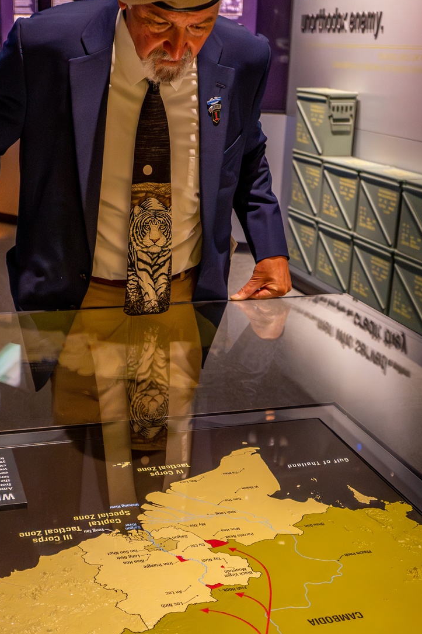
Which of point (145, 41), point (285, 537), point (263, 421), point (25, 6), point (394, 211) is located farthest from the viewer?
point (25, 6)

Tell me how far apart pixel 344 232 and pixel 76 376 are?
407cm

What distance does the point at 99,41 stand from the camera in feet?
5.52

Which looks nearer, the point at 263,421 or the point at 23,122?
the point at 263,421

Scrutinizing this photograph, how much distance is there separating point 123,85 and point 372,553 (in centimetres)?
119

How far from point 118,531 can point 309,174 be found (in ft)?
16.2

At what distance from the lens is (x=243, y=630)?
0.79 metres

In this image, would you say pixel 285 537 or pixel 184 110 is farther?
pixel 184 110

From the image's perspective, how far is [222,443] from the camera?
116 cm

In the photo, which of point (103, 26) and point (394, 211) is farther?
point (394, 211)

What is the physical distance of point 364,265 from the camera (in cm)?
497

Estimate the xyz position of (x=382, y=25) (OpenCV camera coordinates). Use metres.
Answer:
(1.17, -1.99, 5.09)

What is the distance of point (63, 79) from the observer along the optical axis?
1.67 m

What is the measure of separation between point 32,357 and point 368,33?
4611mm

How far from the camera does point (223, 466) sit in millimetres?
1097

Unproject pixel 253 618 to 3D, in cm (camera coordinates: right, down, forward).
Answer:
(4, 32, 81)

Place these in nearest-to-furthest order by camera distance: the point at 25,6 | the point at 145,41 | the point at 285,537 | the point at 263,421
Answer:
the point at 285,537, the point at 263,421, the point at 145,41, the point at 25,6

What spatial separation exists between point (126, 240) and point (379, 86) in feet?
12.9

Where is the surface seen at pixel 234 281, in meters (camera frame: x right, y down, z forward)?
(0.17, -0.26, 5.49)

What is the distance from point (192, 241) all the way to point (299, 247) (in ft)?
13.6

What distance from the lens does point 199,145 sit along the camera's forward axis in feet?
5.83

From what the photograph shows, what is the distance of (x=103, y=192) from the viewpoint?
1733 mm

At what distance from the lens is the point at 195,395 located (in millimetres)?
1308
